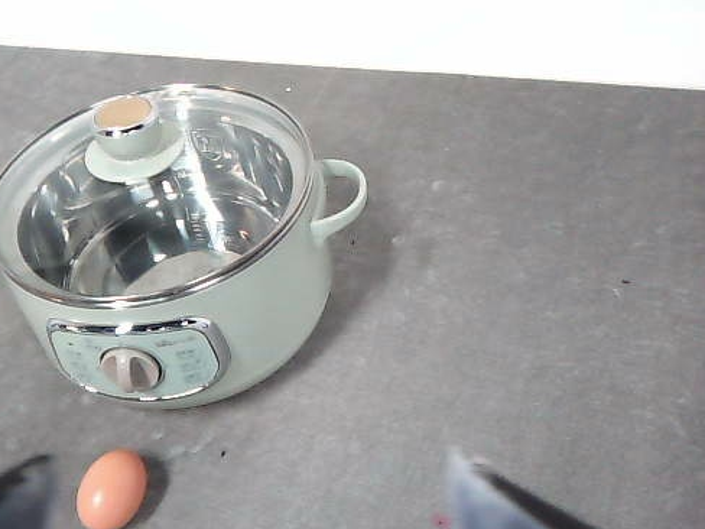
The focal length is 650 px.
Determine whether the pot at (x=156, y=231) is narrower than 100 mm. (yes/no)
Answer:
No.
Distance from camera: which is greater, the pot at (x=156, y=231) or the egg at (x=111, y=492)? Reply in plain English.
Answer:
Between the pot at (x=156, y=231) and the egg at (x=111, y=492), the object deeper in the scene is the pot.
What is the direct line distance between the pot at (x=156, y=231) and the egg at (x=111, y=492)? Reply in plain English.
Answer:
The estimated distance from the egg at (x=111, y=492) to the pot at (x=156, y=231) is 246 mm.
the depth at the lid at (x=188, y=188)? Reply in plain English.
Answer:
By my estimate, the lid at (x=188, y=188) is 547 mm from the camera.
